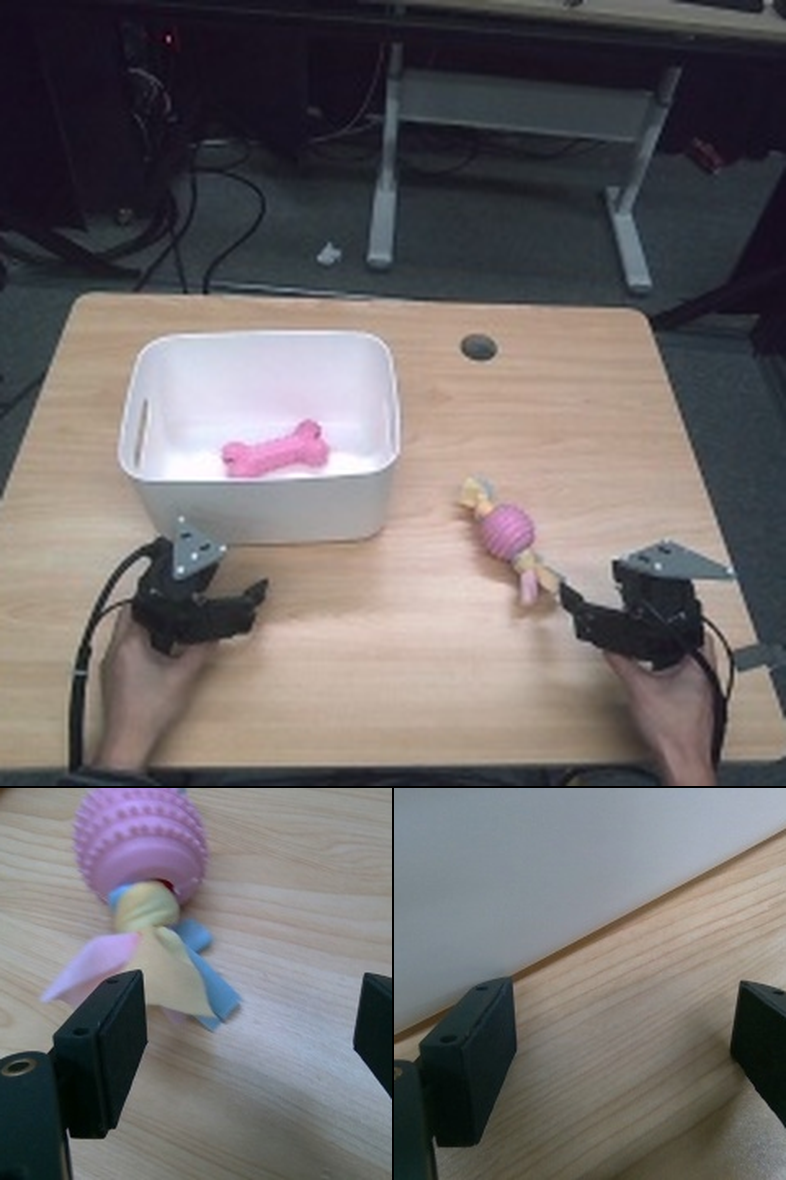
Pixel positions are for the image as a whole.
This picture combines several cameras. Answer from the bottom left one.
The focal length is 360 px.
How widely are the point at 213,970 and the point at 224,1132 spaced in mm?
61

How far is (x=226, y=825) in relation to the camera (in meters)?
0.20

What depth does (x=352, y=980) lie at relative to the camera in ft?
0.49

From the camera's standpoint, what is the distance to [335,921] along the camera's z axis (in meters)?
0.16

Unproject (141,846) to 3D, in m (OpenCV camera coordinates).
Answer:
(-0.020, -0.050, 0.130)

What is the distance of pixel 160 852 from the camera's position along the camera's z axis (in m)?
0.13

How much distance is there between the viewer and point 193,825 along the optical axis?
0.461 ft

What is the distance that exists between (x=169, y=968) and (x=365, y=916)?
102 mm

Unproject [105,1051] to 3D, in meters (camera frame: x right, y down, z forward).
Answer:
(-0.018, 0.014, 0.072)

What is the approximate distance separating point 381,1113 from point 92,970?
0.11 m

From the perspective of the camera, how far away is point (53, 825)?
0.22m

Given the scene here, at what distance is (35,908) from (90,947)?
8.9 centimetres

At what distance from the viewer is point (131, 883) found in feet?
0.45

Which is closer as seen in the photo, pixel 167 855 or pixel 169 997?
pixel 169 997

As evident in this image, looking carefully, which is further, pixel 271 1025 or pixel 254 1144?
pixel 271 1025

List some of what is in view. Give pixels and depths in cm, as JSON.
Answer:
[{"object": "ball toy", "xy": [141, 844], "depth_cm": 13.0}]

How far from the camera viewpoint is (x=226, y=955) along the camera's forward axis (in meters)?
0.16

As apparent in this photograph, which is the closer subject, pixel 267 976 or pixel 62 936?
pixel 267 976
